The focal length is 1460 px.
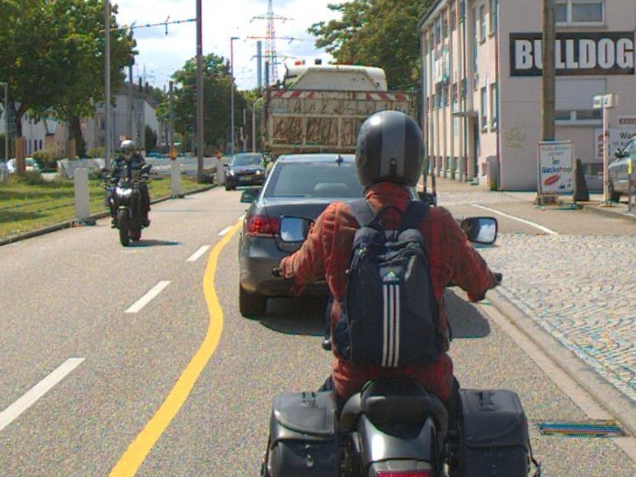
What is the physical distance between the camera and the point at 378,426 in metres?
4.70

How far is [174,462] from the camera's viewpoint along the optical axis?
294 inches

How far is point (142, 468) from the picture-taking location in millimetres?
7260

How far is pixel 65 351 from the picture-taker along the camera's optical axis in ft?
37.4

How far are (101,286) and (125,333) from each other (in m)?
4.39

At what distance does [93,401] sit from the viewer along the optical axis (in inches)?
362

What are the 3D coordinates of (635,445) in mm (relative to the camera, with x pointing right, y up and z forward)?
(1704, -1057, 7841)

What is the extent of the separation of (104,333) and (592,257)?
365 inches

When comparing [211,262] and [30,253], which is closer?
[211,262]

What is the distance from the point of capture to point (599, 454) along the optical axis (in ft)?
24.9

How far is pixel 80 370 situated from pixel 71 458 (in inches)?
115

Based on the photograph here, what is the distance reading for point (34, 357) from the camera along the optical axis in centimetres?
1125

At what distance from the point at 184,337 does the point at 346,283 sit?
7572 mm

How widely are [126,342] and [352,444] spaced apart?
7446 millimetres

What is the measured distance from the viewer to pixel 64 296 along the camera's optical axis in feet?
51.4

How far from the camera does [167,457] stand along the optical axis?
761 cm

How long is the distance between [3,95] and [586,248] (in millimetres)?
56167

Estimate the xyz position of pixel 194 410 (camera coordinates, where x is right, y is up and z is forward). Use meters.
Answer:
(-0.73, -0.98, 8.81)

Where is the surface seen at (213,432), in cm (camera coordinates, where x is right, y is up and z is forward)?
(-58, -102, 818)

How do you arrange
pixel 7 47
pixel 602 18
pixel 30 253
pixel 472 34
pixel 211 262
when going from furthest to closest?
1. pixel 7 47
2. pixel 472 34
3. pixel 602 18
4. pixel 30 253
5. pixel 211 262

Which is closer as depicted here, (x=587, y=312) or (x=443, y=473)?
(x=443, y=473)

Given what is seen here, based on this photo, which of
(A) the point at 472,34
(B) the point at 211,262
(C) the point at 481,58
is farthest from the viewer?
(A) the point at 472,34

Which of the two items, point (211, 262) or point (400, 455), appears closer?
point (400, 455)
